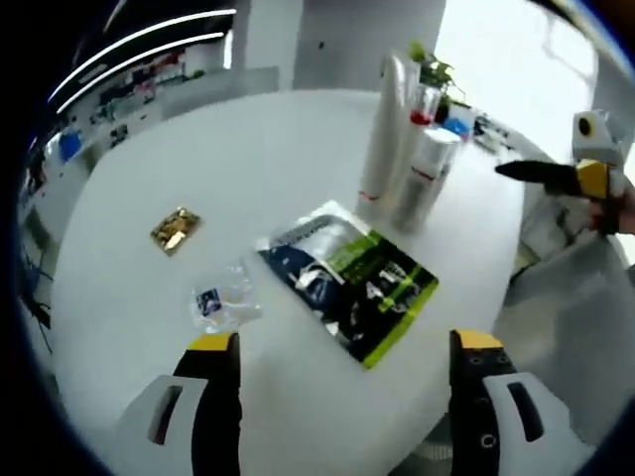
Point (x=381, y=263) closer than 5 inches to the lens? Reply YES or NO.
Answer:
NO
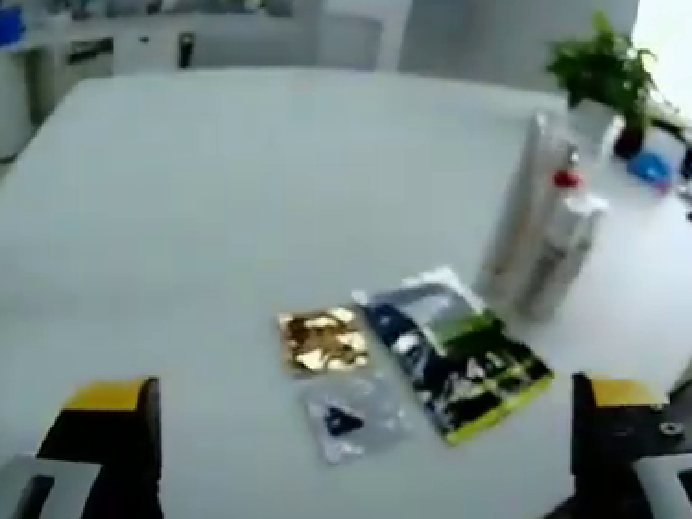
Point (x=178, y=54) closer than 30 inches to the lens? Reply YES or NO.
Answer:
NO
